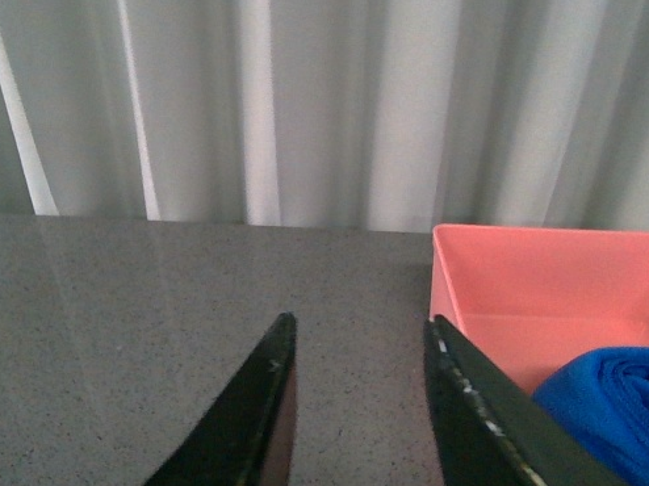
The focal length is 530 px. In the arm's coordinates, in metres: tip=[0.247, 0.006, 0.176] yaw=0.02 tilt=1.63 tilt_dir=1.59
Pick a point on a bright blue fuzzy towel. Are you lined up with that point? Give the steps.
Bright blue fuzzy towel: at (628, 415)
Going straight down, the gripper lands: below the image
Offset right in the image ≈ 0.198 m
Offset up in the image ≈ 0.165 m
Image right, in the arm's axes = (cos(yaw), sin(yaw)) = (cos(0.02), sin(0.02)) = (1.000, 0.020)
Image up, in the arm's axes = (-sin(yaw), cos(yaw)) = (-0.020, 1.000)
Move = offset right × image right + offset up × image up = 0.198 × (1.000, 0.020) + 0.165 × (-0.020, 1.000) = (0.195, 0.169) m
New position = tip + move = (0.247, 0.006) + (0.195, 0.169) = (0.442, 0.175) m
Distance to move = √(0.195² + 0.169²) = 0.258 m
Lined up (within 0.02 m)? 0.258 ≥ 0.02, so no
